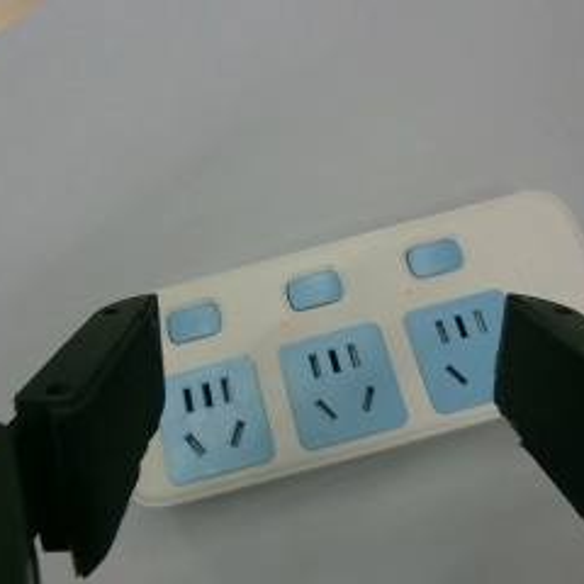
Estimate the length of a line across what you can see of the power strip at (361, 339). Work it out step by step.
Real size: about 6.9 cm
Edges: (335, 244), (391, 446)
Size in pixels = sqrt((391 - 335)^2 + (446 - 244)^2) = 210 px
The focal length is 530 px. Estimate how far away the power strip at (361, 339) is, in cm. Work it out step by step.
Depth = focal length * real size / size in pixels = 530 * 6.9 / 210 = 17.4 cm
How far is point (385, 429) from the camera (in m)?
0.161
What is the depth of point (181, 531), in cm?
18.5
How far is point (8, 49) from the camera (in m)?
0.267
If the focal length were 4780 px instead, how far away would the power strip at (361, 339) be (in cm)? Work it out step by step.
Depth = focal length * real size / size in pixels = 4780 * 6.9 / 210 = 157.1 cm
